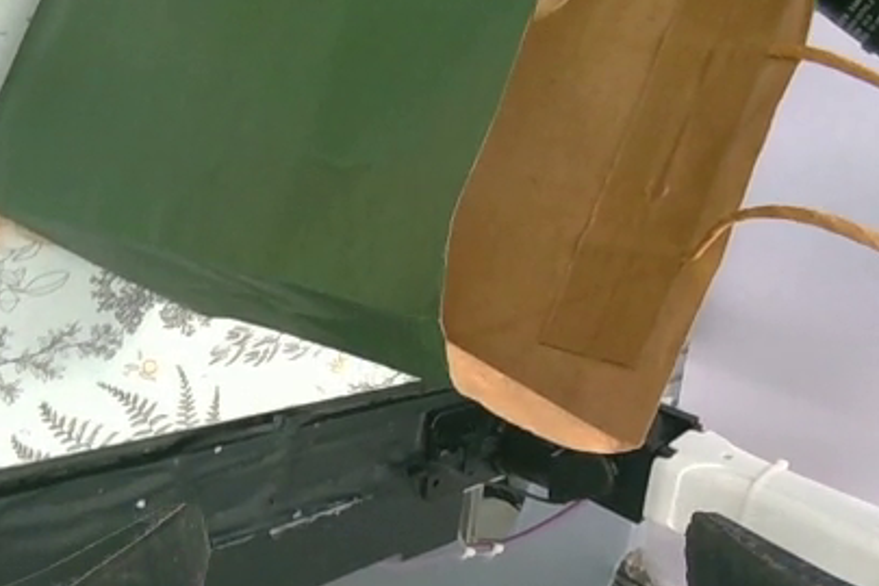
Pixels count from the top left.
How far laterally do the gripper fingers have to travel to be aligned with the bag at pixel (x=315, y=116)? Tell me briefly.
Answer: 3.3cm left or so.
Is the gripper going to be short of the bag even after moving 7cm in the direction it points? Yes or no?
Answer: Yes
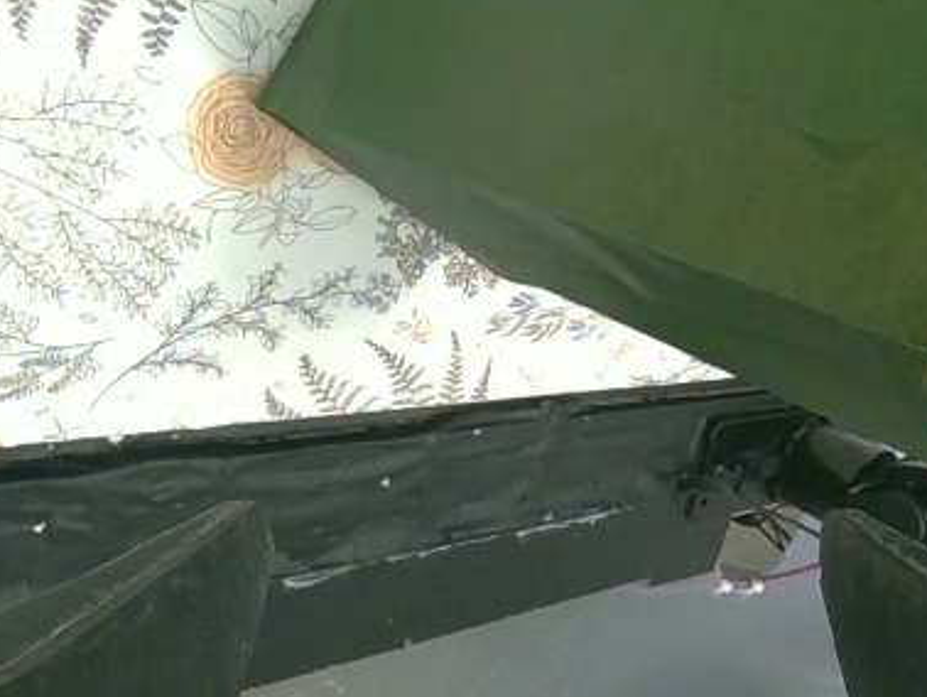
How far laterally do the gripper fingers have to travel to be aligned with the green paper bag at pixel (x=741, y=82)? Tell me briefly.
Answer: 3.8cm right or so.
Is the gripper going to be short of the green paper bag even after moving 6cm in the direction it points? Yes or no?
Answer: Yes
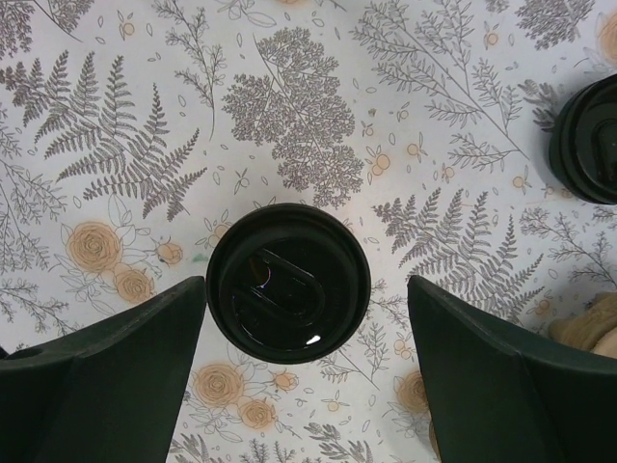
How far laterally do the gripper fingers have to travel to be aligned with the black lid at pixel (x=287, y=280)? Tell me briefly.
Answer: 1.0cm left or so.
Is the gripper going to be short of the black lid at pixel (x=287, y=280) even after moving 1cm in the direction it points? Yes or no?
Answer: Yes
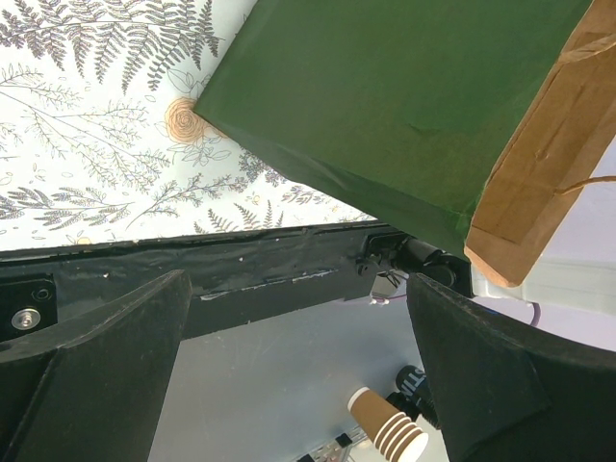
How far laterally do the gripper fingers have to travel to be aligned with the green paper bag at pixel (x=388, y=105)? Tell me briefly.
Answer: 4.4cm right or so.
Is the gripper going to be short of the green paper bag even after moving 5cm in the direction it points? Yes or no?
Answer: Yes
